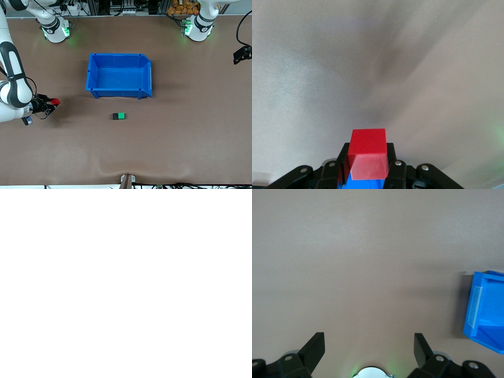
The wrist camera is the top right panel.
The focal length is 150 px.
**Question:** Which is nearer to us in this shot, the spot at pixel (454,16) or the red cube at pixel (367,154)? Answer in a sentence.
**Answer:** The closer one is the red cube at pixel (367,154).

**Question:** Depth-wise, the spot at pixel (275,28) or the spot at pixel (267,141): which comes first? Answer in a sentence.
**Answer:** The spot at pixel (275,28) is closer.

**Question:** Find the distance between the spot at pixel (404,144) and the camera. [millimeters] Tell me briefly.
**Answer:** Roughly 317 millimetres.

**Question:** How far away does the spot at pixel (337,56) sit from the point where this was shot in millimeters? Tell me briefly.
**Answer:** Estimated at 179 millimetres.

**Question:** Estimate the distance between the camera and the spot at pixel (478,27). [millimeters] Tell me briefly.
**Answer:** Depth: 180 millimetres.

